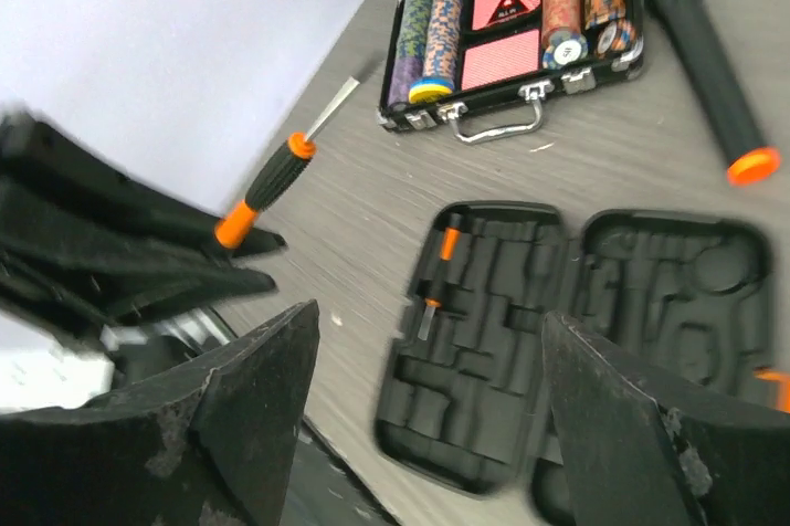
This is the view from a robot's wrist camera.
Input: To centre the latch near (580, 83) in a zoomed-in view, which direction should the image itself be dragged, right or left?
Output: left
Input: After turning this image 90 degrees to the left, is the latch in the bottom or top half?
Output: top
Input: If this scene were split into depth-ordered layers for compositing, would the layer for the latch sit below the layer for the black knurled grip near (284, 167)?
Output: yes
